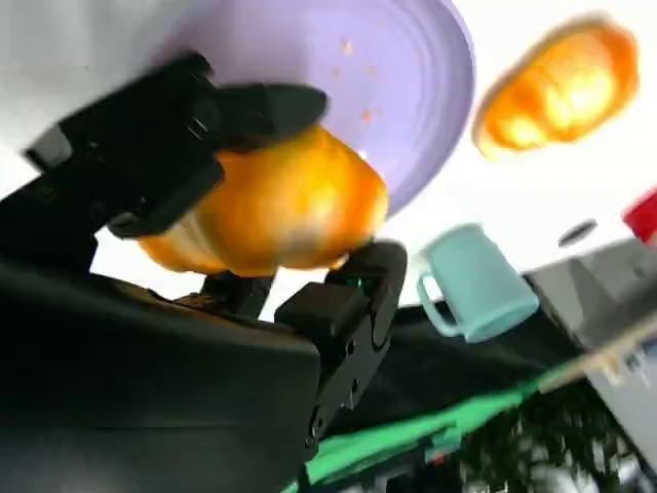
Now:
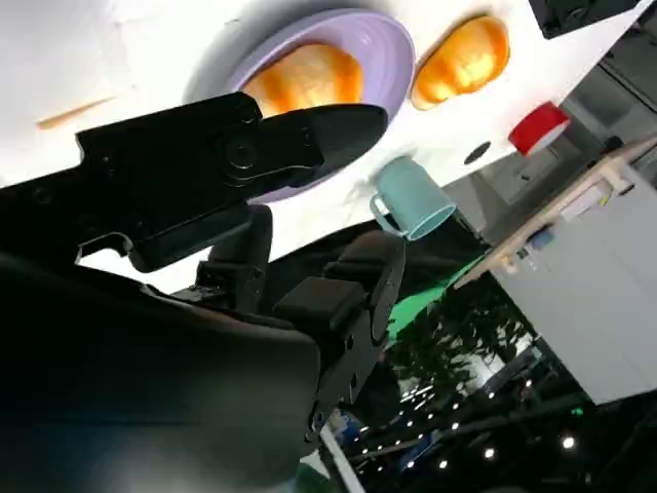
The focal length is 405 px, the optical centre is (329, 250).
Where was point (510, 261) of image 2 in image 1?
[615, 367]
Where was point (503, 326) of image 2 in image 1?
[600, 443]
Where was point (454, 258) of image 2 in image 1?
[539, 357]
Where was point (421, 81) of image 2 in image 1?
[492, 117]
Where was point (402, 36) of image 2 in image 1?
[455, 27]
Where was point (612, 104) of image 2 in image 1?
out of view
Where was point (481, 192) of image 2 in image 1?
[581, 283]
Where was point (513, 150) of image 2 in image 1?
[629, 235]
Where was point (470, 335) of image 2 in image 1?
[557, 449]
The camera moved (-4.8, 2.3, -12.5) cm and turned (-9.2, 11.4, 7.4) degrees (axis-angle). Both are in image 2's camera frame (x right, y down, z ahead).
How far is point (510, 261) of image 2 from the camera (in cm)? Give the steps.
Match in image 1: (615, 367)
Lens distortion: small
Without the rotation = (615, 367) rotated by (9.2, -11.4, -7.4) degrees = (510, 263)
Parallax in y = 263 - 261 = 2 px, too small to triangulate
Depth ≈ 235.7 cm
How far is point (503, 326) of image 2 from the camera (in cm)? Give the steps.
Match in image 1: (600, 443)
Lens distortion: small
Without the rotation = (600, 443) rotated by (9.2, -11.4, -7.4) degrees = (501, 328)
Parallax in x = 501 - 503 = -2 px, too small to triangulate
Depth ≈ 414.1 cm
